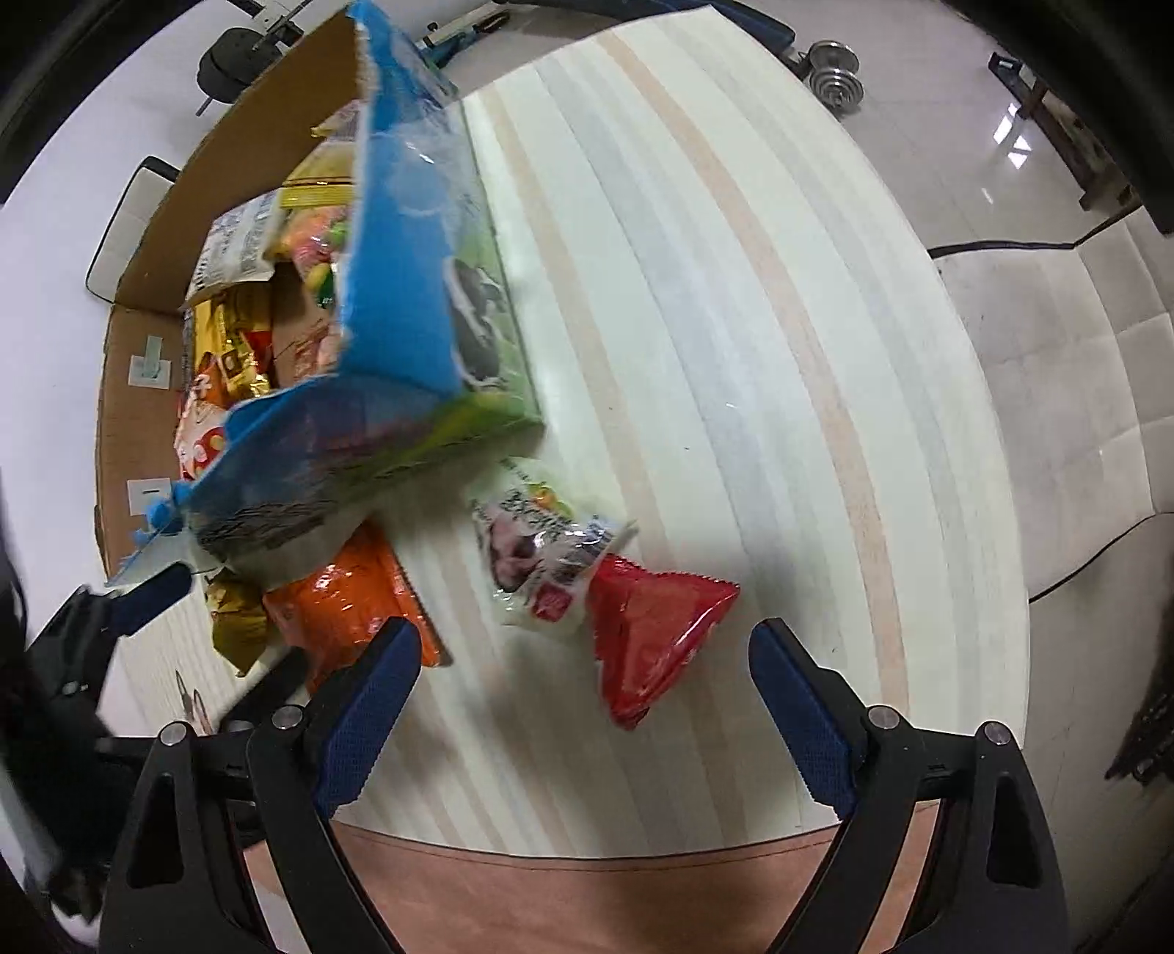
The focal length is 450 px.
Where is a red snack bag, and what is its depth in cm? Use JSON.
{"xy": [654, 621], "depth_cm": 16.2}
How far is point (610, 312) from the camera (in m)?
0.175
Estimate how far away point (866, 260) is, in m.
0.140
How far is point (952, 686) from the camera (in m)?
0.138
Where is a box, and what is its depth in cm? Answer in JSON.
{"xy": [242, 508], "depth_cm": 14.8}
